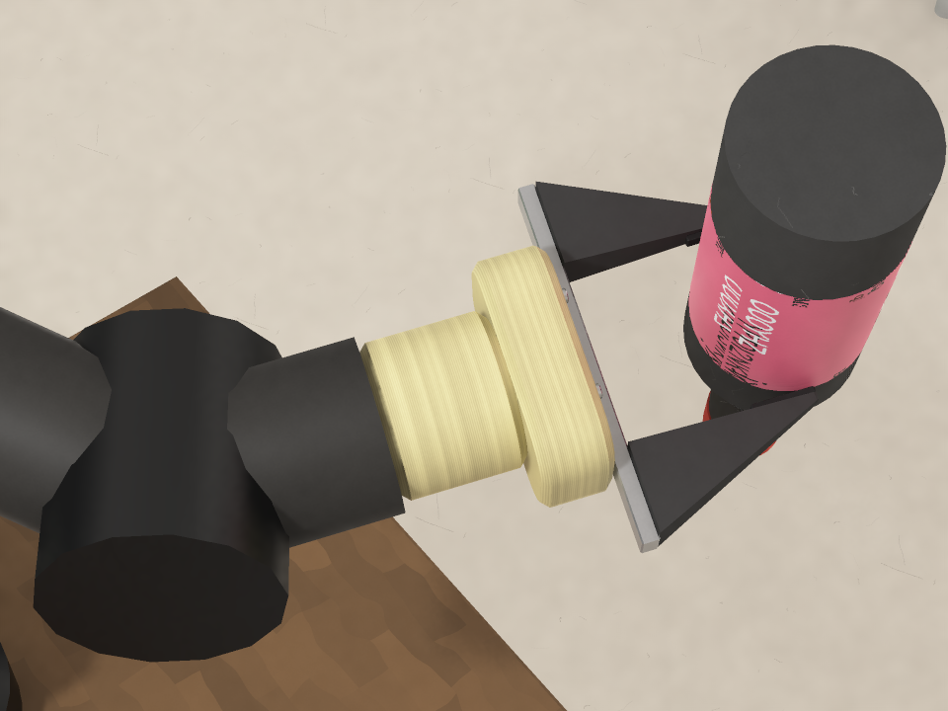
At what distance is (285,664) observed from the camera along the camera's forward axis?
85.8 centimetres

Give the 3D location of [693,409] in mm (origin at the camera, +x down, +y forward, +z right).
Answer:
(57, 2031, 234)

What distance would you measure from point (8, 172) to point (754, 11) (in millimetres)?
941

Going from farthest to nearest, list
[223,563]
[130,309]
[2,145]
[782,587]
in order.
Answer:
1. [2,145]
2. [782,587]
3. [130,309]
4. [223,563]

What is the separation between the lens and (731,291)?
1.858ft

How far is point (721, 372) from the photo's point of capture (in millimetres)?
621

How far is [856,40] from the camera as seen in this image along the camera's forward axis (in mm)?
2370

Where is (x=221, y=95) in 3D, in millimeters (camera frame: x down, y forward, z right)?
(-316, 2317, -306)

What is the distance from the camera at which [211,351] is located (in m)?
0.598

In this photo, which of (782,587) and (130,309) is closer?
(130,309)

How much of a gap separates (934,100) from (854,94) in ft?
6.086

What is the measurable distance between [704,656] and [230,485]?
4.396 ft

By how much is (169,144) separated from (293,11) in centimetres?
26.6

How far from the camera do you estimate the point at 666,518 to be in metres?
0.592

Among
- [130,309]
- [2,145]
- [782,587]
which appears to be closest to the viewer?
[130,309]

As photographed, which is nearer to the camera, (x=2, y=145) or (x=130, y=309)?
(x=130, y=309)

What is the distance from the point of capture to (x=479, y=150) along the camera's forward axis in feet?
7.414

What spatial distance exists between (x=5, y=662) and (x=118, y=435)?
0.288m

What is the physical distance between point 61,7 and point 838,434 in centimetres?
112.1

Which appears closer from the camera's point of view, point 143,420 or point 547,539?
point 143,420

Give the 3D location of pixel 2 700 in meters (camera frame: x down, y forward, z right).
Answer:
(0.147, 0.811, -0.200)

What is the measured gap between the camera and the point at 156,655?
609mm

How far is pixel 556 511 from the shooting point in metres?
1.954
